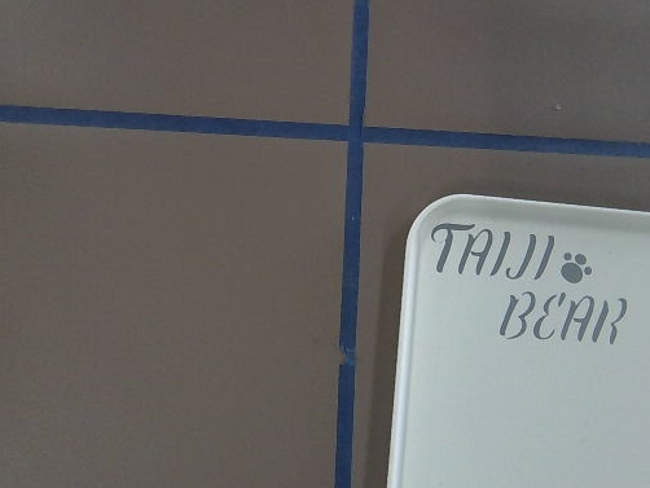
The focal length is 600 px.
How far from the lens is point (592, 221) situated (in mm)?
378

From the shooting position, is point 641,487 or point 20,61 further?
point 641,487

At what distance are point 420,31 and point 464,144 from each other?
75mm

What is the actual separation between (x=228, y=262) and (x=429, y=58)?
0.18 metres

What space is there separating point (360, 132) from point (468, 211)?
82 mm

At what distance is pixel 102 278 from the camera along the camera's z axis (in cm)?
35.7

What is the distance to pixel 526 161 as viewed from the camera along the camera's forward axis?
378 millimetres

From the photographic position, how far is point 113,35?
359 millimetres

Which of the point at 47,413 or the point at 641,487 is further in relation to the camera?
the point at 641,487

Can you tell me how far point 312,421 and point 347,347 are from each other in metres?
0.05

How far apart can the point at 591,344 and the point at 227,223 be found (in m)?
0.24

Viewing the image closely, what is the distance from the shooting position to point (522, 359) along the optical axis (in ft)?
1.23

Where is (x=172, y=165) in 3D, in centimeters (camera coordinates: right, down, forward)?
(-9.1, -4.7, 36.1)

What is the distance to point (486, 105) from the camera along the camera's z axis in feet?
1.23

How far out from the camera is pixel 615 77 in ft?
1.26

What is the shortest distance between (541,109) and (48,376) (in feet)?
1.12

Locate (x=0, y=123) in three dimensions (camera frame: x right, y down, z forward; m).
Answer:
(-0.190, -0.071, 0.353)

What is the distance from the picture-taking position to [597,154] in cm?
38.1

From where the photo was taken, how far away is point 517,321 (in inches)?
14.72

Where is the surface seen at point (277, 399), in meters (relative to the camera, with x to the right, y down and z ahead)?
(-0.028, 0.093, 0.364)
